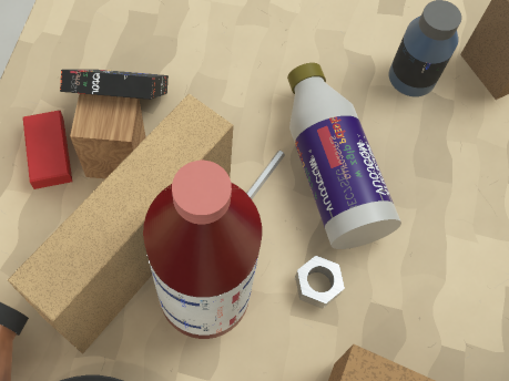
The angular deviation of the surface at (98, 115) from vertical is 90°.
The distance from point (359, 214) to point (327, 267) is 2 in.
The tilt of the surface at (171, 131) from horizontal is 0°.
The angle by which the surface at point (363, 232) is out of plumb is 0°.
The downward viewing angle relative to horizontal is 67°.
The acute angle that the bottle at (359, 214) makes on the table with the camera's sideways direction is 74°.
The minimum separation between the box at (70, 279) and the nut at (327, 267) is 3 in.
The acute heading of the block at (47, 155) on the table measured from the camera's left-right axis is 76°.
